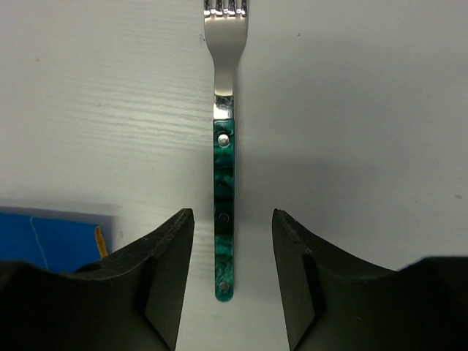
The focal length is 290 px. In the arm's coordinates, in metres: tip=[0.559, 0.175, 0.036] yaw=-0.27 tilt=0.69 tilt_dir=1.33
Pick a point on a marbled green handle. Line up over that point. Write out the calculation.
Marbled green handle: pixel (223, 127)
Where the gripper would land: (233, 203)
Error right in the image ≈ -0.005 m
Error up in the image ≈ 0.044 m
Image right, in the arm's axes = (cos(yaw), sin(yaw)) = (cos(-0.27), sin(-0.27)) = (0.964, -0.267)
Image up, in the arm's axes = (-sin(yaw), cos(yaw)) = (0.267, 0.964)
Move = error right × image right + error up × image up = -0.005 × (0.964, -0.267) + 0.044 × (0.267, 0.964) = (0.007, 0.044) m
Target = tip + move = (0.559, 0.175) + (0.007, 0.044) = (0.566, 0.219) m
Length of the move = √(0.007² + 0.044²) = 0.045 m
Lined up to begin with (within 0.02 m)? 0.045 ≥ 0.02, so no
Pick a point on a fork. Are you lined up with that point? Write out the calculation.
Fork: pixel (227, 20)
Where the gripper would land: (233, 203)
Error right in the image ≈ -0.003 m
Error up in the image ≈ 0.103 m
Image right, in the arm's axes = (cos(yaw), sin(yaw)) = (cos(-0.27), sin(-0.27)) = (0.964, -0.267)
Image up, in the arm's axes = (-sin(yaw), cos(yaw)) = (0.267, 0.964)
Move = error right × image right + error up × image up = -0.003 × (0.964, -0.267) + 0.103 × (0.267, 0.964) = (0.025, 0.100) m
Target = tip + move = (0.559, 0.175) + (0.025, 0.100) = (0.584, 0.275) m
Length of the move = √(0.025² + 0.100²) = 0.103 m
Lined up (within 0.02 m)? 0.103 ≥ 0.02, so no
